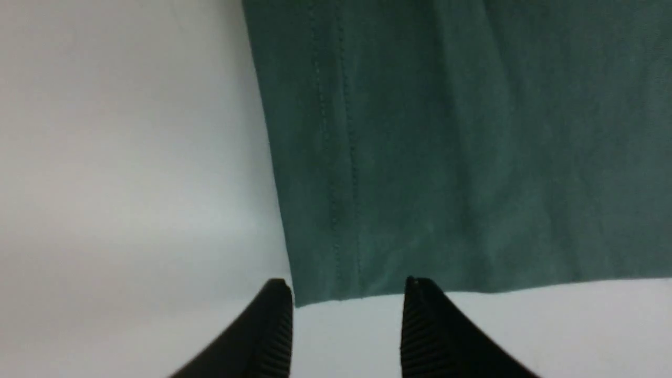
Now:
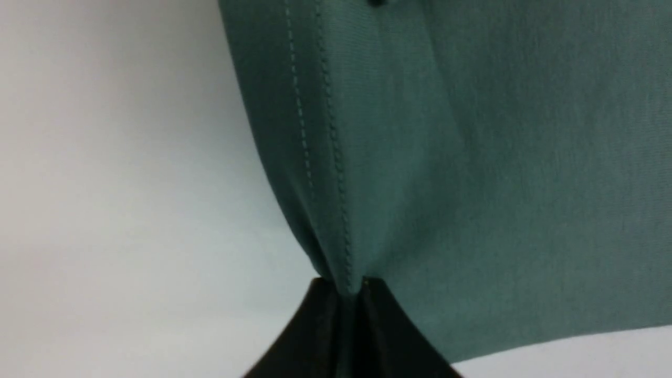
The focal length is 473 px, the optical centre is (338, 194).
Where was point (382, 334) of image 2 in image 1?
on the gripper
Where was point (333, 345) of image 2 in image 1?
on the gripper
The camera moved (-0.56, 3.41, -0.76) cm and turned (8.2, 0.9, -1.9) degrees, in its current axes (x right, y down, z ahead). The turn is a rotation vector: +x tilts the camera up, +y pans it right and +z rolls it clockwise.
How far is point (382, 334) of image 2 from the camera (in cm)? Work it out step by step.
In image 1: it moves with the camera, so can't triangulate
Depth by eye ≈ 8.7 cm
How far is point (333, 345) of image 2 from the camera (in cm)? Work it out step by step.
In image 1: it moves with the camera, so can't triangulate
Depth by eye ≈ 9.0 cm
